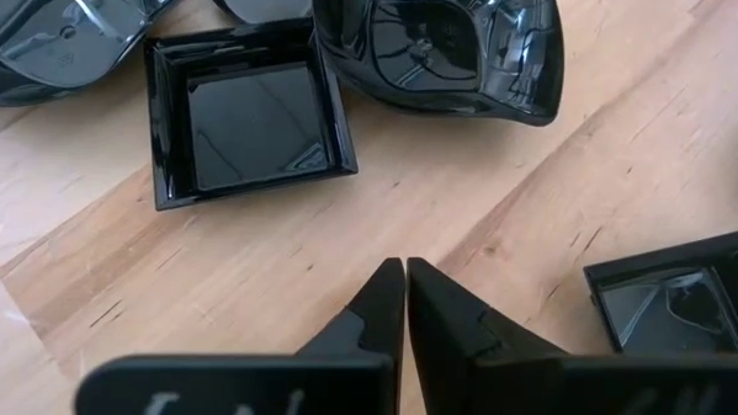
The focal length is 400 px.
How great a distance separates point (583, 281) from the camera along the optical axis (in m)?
0.136

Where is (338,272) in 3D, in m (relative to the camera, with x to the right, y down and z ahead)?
(-0.010, 0.022, 0.133)

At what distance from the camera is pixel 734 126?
156mm

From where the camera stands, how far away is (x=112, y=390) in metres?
0.034

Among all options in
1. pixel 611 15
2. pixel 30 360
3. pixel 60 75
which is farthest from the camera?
pixel 611 15

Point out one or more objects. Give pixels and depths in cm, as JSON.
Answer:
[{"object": "rounded plate", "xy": [441, 46], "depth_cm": 15.7}, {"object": "square plate", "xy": [250, 107], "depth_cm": 14.6}]

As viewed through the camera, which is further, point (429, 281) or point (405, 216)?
point (405, 216)

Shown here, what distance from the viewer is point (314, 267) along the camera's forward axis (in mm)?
133

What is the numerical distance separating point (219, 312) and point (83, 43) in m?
0.114

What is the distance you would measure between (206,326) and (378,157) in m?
0.081

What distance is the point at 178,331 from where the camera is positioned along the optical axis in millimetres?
125

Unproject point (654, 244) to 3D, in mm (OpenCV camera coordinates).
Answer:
(102, 13, 141)

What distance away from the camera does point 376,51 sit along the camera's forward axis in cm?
15.5

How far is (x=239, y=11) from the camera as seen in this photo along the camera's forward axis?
0.158m

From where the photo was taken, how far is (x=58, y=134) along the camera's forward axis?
0.142 metres

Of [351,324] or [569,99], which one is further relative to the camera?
[569,99]

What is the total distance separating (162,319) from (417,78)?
0.402 ft

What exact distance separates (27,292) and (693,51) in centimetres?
26.5
